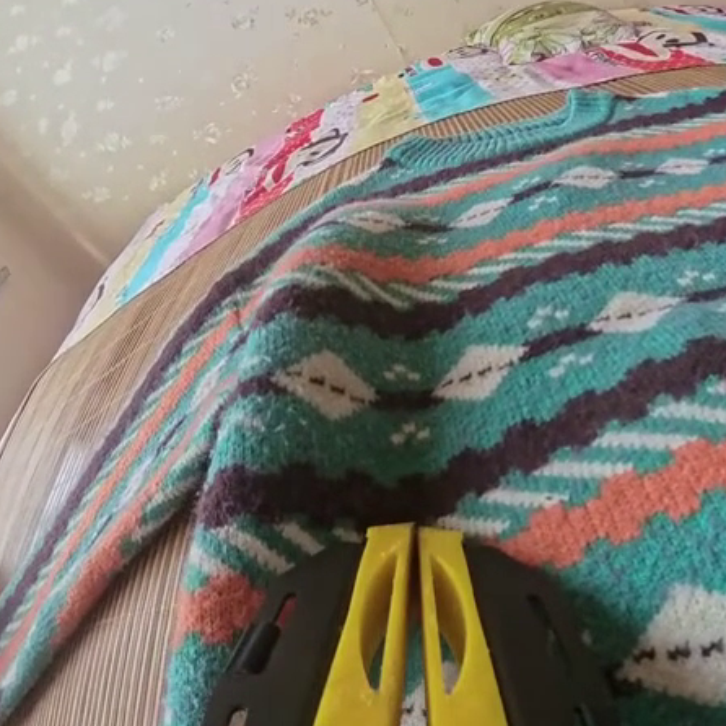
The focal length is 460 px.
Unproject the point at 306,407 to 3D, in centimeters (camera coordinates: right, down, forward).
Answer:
(-2.5, 1.9, 20.6)

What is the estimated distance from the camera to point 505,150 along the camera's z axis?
1.359 ft

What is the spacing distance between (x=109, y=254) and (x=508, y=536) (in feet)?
6.32

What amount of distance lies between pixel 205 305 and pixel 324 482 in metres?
0.29

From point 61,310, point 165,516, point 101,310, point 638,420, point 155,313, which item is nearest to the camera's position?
point 638,420

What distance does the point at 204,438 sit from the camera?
27.1cm

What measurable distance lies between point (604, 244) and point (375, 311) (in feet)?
0.45

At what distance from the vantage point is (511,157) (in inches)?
15.76

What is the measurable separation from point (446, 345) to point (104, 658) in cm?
29.1

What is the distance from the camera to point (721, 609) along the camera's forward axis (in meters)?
0.09

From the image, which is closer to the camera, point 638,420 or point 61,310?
point 638,420

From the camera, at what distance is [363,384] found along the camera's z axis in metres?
0.23

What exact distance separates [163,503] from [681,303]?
12.26 inches

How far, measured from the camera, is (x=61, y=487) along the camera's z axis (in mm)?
489

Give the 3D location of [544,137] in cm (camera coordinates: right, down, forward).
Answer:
(15.6, -22.3, 40.7)

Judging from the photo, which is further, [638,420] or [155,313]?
[155,313]

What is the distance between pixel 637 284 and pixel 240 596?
23.7 cm

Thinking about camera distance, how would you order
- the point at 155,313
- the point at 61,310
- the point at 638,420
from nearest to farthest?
the point at 638,420 < the point at 155,313 < the point at 61,310

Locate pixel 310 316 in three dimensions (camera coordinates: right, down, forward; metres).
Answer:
(-0.027, -0.024, 0.243)

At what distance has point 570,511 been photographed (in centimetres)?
14.6

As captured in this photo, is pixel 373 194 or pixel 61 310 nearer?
pixel 373 194

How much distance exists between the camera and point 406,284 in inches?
11.83

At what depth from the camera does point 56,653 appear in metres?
0.26
